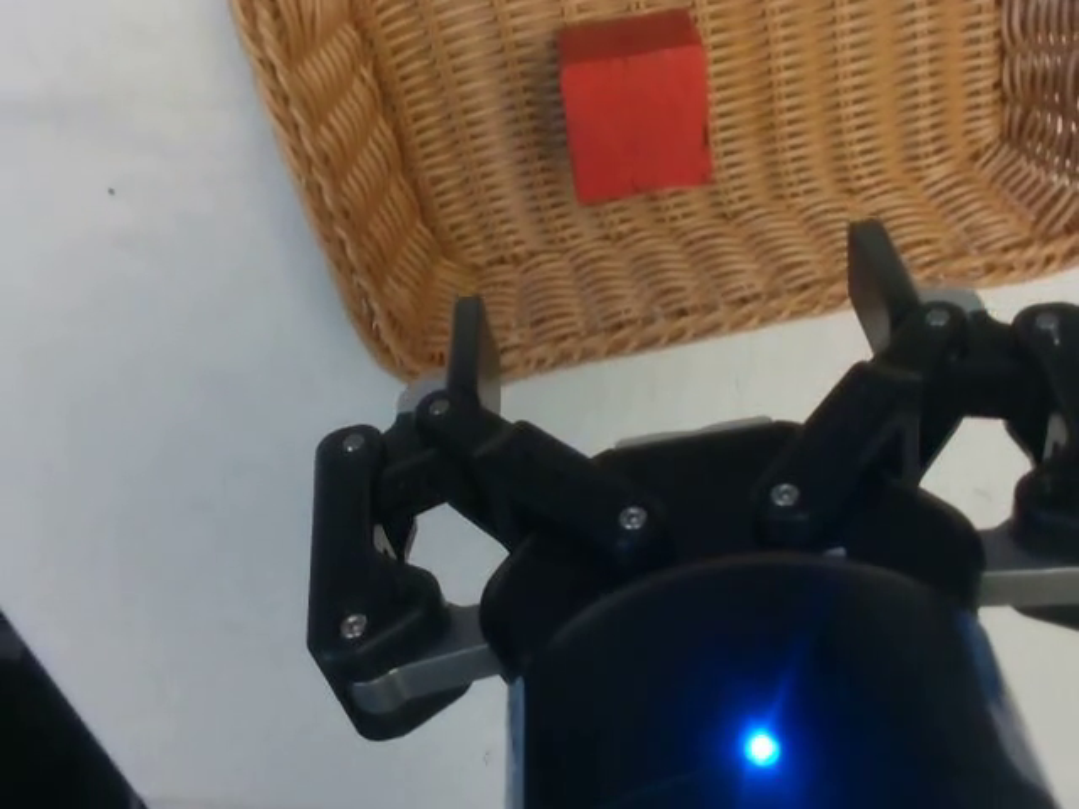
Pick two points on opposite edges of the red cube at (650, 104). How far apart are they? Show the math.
Actual size ≈ 5.0 cm
Opposite edges: (563, 116), (707, 97)
Apparent size = sqrt((707 - 563)^2 + (116 - 97)^2) = 145 px
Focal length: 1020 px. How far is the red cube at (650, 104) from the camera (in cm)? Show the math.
Depth = focal length * actual size / apparent size = 1020 * 5.0 / 145 = 35.2 cm
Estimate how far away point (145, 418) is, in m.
0.506
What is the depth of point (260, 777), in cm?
66.8
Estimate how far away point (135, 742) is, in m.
0.646
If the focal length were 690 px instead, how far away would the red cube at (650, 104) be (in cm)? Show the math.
Depth = focal length * actual size / apparent size = 690 * 5.0 / 145 = 23.8 cm
